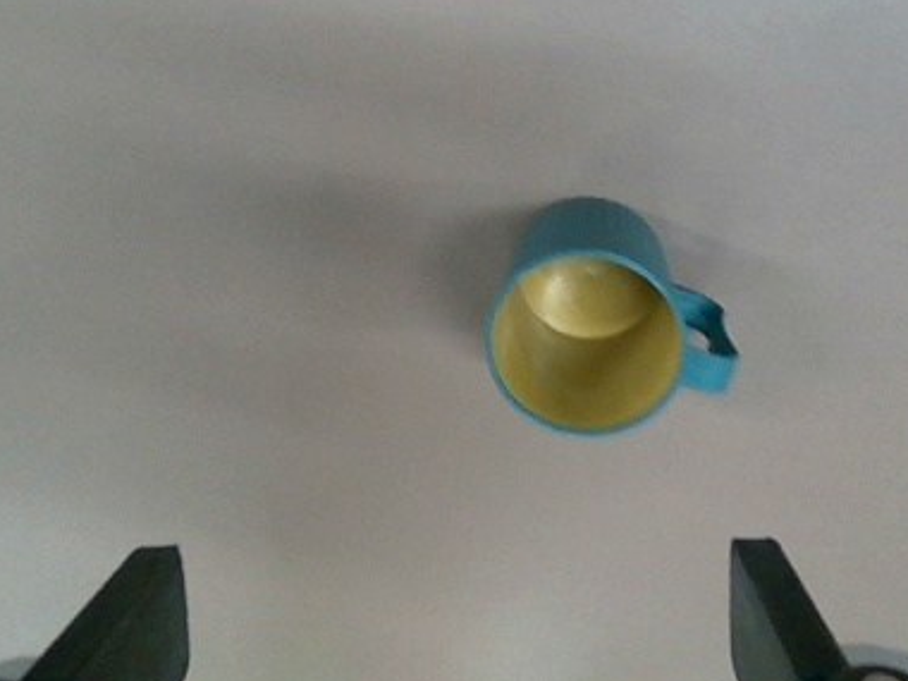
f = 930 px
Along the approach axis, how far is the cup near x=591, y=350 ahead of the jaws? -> 28.1 centimetres from the fingertips.
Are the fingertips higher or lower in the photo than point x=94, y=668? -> The fingertips are higher in the photo.
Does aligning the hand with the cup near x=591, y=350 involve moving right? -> Yes
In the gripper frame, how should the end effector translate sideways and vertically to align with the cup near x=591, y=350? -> You'd move 4.8 centimetres to the right and 3.5 centimetres down.
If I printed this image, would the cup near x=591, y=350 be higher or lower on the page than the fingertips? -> In the image, the cup near x=591, y=350 appears higher than the fingertips.
